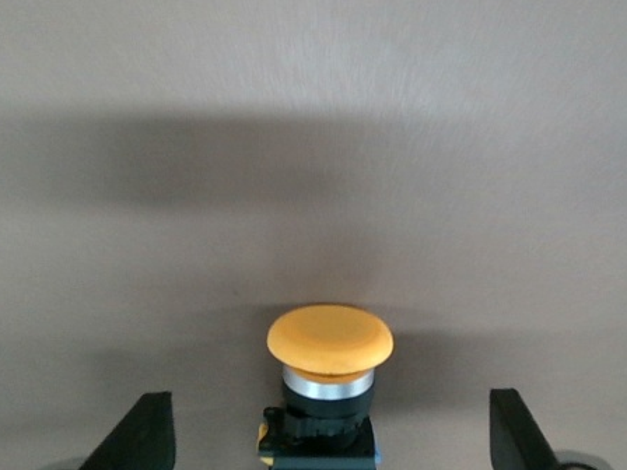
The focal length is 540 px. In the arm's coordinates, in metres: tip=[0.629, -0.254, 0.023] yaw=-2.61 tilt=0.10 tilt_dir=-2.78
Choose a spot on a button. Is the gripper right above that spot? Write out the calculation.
Button: pixel (325, 403)
Going straight down, the gripper lands at: (331, 400)
Offset right in the picture ~ -0.002 m
Offset up in the picture ~ 0.002 m
Picture right, in the arm's axes = (cos(yaw), sin(yaw)) = (cos(-2.61), sin(-2.61)) = (-0.862, -0.507)
Picture up, in the arm's axes = (-sin(yaw), cos(yaw)) = (0.507, -0.862)
Move = offset right * picture right + offset up * picture up = -0.002 * (-0.862, -0.507) + 0.002 * (0.507, -0.862) = (0.003, -0.001) m
New position = tip + move = (0.629, -0.254) + (0.003, -0.001) = (0.632, -0.255) m
Length of the move = sqrt(0.003**2 + (-0.001)**2) = 0.003 m
Lined up (within 0.02 m)? 0.003 < 0.02, so yes
